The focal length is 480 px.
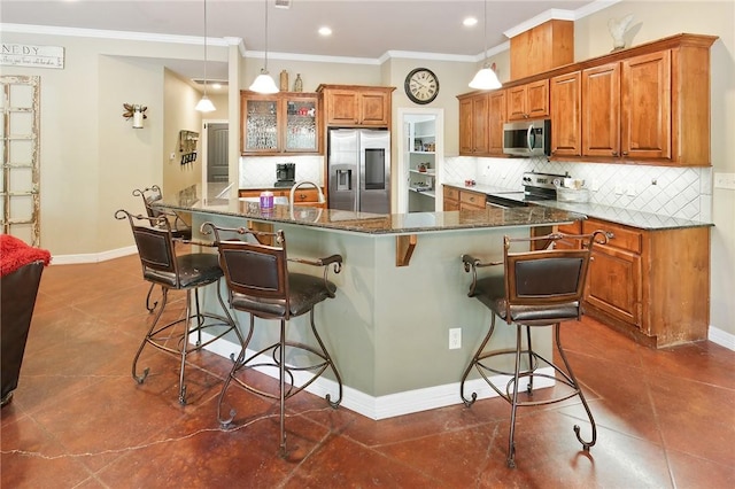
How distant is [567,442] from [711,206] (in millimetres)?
2311

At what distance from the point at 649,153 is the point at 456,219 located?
6.63 feet

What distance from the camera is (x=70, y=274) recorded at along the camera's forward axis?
215 inches

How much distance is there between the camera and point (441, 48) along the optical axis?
20.8 feet

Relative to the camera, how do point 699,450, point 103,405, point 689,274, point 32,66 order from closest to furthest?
point 699,450 < point 103,405 < point 689,274 < point 32,66

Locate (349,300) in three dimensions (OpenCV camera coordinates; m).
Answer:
(-0.09, 0.29, 2.55)

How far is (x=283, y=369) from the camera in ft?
7.54

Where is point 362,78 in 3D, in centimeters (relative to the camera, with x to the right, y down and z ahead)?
(-7, -238, 696)

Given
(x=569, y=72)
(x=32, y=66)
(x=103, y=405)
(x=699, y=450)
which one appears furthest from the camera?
(x=32, y=66)

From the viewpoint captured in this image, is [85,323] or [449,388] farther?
[85,323]

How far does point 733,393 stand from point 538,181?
3.01 m

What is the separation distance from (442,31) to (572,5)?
4.81 feet

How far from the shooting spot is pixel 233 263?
2.24m

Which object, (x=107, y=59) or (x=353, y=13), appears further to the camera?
(x=107, y=59)

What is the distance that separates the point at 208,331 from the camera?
3443mm

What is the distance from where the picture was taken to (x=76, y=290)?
4.83m

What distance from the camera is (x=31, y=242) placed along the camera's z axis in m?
5.79

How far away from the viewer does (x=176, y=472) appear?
2045 millimetres

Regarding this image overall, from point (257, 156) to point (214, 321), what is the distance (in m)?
3.70

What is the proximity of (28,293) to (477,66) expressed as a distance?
20.0 ft

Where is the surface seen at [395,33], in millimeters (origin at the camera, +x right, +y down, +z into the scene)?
(326, -2441, 5613)

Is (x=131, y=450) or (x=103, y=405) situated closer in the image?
(x=131, y=450)

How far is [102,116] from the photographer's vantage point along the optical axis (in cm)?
596
